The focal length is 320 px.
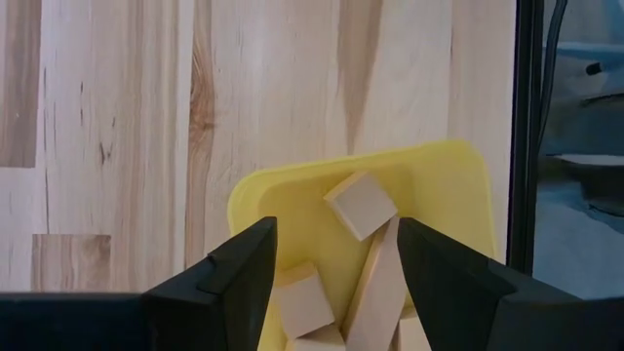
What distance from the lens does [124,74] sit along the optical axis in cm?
19.0

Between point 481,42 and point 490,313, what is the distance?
220 mm

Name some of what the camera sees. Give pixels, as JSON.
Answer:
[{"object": "yellow tray", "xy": [448, 185]}]

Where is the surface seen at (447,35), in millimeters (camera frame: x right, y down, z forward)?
(93, -100, 220)

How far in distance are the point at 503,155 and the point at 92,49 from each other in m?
0.28

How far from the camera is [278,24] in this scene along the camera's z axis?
0.20 metres

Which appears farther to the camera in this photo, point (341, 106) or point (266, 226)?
point (341, 106)

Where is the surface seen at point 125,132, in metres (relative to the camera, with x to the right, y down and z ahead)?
(-0.115, -0.028, 0.191)

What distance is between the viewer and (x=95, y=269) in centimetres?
18.9

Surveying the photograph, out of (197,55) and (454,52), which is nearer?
(197,55)

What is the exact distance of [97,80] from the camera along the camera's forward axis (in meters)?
0.19

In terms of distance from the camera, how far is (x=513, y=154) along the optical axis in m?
0.23

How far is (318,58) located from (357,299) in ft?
0.52

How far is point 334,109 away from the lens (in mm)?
209

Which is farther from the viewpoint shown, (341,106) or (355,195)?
(341,106)

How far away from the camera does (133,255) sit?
0.19 metres

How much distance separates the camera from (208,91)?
0.647 ft

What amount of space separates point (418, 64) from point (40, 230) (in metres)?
0.26
